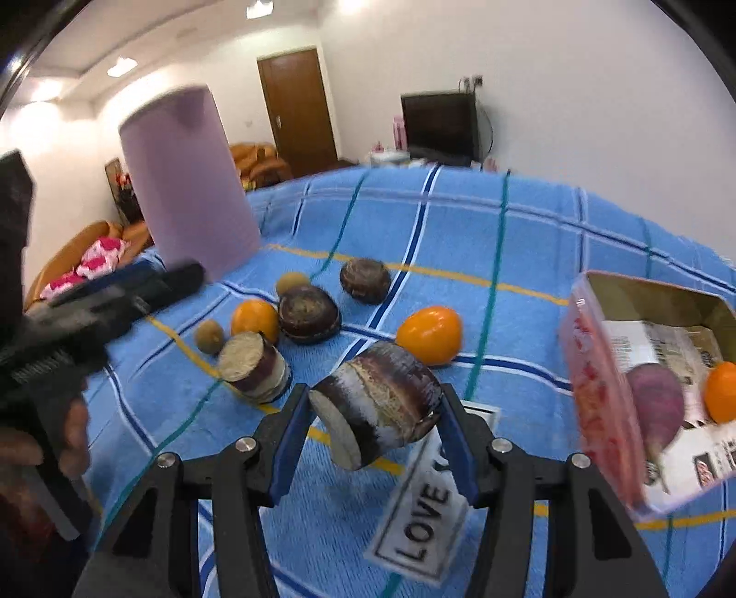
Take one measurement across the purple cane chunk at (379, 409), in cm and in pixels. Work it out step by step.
Real span ≈ 3.7 cm
Opposite edges: (353, 358), (399, 448)
Span in the image = √((399 − 353)² + (448 − 358)²) = 101 px
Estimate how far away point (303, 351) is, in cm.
19.3
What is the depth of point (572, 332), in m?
0.15
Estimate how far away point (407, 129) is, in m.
1.81
